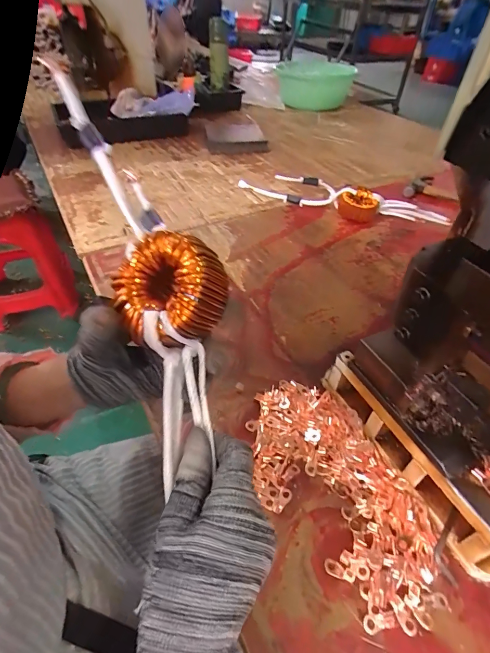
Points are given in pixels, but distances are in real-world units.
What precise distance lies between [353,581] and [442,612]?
71mm

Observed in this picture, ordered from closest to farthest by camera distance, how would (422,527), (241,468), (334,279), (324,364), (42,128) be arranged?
(241,468), (422,527), (324,364), (334,279), (42,128)

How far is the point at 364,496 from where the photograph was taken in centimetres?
34.3

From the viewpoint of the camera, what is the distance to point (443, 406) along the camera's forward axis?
334mm

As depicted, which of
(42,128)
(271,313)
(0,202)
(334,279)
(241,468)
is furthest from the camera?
(0,202)

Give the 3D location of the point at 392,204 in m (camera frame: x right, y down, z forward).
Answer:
(0.288, -0.239, 0.697)

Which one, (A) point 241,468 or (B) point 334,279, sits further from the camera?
(B) point 334,279

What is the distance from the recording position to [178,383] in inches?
9.77

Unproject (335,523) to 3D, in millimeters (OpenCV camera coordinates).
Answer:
(83, 182, 329)

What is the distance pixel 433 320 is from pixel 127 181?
0.740 m

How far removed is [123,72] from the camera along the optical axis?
1.100 m

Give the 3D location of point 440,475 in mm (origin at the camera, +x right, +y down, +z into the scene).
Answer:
(168, 128, 306)

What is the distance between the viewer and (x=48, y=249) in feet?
4.383

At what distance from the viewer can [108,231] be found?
0.671 metres

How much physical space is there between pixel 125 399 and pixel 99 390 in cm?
2.3

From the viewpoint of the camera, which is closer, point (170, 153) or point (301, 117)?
point (170, 153)

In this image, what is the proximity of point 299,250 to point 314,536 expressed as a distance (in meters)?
0.461

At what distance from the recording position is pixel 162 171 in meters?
0.872

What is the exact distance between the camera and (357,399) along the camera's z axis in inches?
16.04

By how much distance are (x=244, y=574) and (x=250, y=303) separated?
1.287 feet

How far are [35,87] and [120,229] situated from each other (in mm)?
1101

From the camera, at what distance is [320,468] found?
0.364 m

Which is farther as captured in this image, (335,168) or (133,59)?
(133,59)
